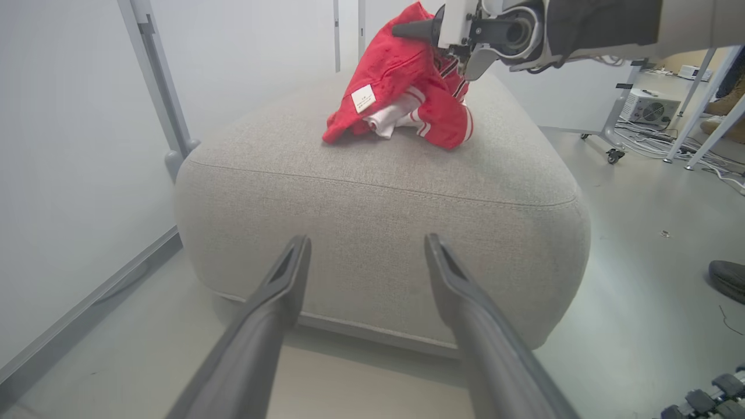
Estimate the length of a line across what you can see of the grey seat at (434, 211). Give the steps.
Real span: about 51.9 cm
Edge pixels: (175, 194), (590, 222)
Apparent span = sqrt((590 - 175)^2 + (222 - 194)^2) = 416 px
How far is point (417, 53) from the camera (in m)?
0.311
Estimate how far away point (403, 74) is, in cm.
31.8
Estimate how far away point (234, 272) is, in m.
0.408
